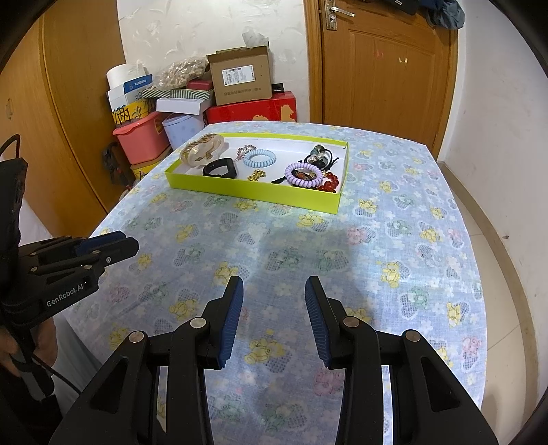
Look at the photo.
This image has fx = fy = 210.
Input: What distance is the point at (x=311, y=183) from the camera at?
Output: Close to 0.262m.
Input: From the camera, how far is the blue floral cloth @ (x=342, y=246)?
Output: 0.220m, roughly.
Input: is the point at (x=383, y=296) more distant from the lens than the wooden door @ (x=383, y=65)
(yes/no)
Output: No.
Input: Give an estimate of the distance between the black wristband @ (x=220, y=168) and the pink bin @ (x=140, y=140).
Output: Just about 0.692m.
Input: How far back from the lime-green tray @ (x=246, y=188) is the black wristband @ (x=220, y=168) along the optical axis?
Output: Something like 0.076m.
Input: between the point at (x=389, y=159) and the cardboard box @ (x=239, y=75) which is further from camera
Output: It's the cardboard box @ (x=239, y=75).
Input: The point at (x=246, y=124) vs the pink bin @ (x=140, y=140), which is nearer the lens?
Output: The nearer one is the point at (x=246, y=124).
Input: Compute the depth of the point at (x=282, y=104) in camera coordinates.
Output: I'd estimate 0.793m.
